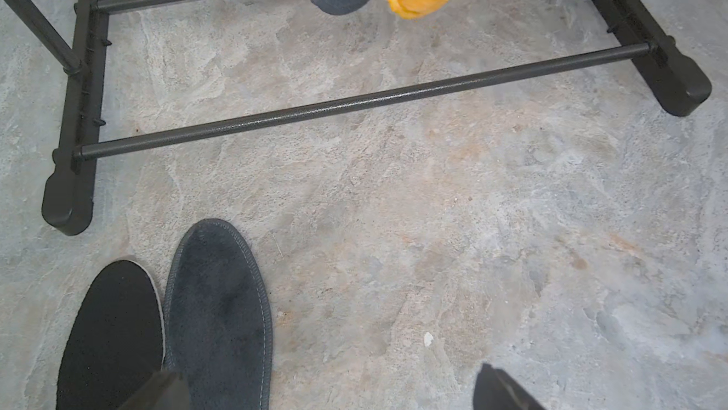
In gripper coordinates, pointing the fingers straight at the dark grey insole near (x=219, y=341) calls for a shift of 3 inches left and 5 inches down.
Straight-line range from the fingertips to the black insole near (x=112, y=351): 10 inches.
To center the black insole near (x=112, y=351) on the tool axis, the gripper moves 6 inches left and 6 inches down.
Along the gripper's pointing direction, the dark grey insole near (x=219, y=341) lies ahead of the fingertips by 5 inches.
